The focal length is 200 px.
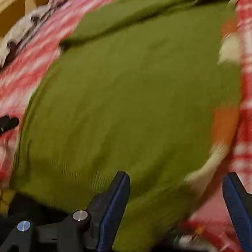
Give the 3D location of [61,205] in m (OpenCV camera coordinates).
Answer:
(-0.096, 0.109, 0.261)

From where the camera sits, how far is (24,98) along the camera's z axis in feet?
1.567

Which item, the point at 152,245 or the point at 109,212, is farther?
the point at 152,245

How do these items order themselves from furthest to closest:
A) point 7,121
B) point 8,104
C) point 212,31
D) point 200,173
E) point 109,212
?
point 8,104 > point 7,121 > point 212,31 > point 200,173 > point 109,212

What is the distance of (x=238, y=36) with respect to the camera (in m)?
0.190

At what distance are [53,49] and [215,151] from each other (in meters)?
0.633

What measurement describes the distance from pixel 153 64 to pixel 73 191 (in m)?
0.193

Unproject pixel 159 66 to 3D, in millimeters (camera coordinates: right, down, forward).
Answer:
(38, -72, 235)

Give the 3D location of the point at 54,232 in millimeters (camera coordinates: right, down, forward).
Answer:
(-33, 45, 75)

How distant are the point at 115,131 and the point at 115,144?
0.055 feet

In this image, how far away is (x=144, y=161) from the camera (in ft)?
0.625

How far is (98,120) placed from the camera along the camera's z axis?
257 millimetres

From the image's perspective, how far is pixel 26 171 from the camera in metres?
0.342

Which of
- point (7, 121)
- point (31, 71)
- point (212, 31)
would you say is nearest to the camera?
point (212, 31)

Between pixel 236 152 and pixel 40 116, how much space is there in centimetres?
34.0

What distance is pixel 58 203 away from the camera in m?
0.267

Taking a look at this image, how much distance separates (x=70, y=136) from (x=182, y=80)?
0.567 feet

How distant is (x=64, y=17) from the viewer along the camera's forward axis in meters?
0.906

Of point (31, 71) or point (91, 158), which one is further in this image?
point (31, 71)

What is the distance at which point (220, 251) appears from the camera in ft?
0.410

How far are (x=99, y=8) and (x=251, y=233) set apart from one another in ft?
1.951

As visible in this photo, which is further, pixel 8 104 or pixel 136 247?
pixel 8 104

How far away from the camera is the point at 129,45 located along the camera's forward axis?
30.3cm
